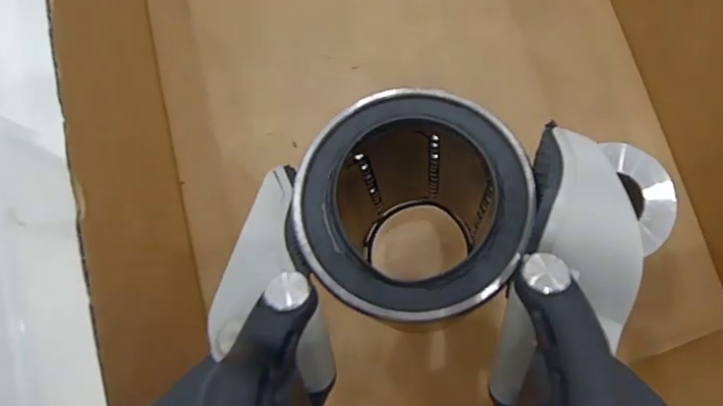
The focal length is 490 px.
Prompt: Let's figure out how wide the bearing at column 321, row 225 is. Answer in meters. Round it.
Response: That'd be about 0.05 m.

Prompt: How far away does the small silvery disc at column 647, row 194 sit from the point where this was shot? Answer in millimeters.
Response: Roughly 148 mm.

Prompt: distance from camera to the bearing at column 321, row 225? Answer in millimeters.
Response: Somewhere near 104 mm.

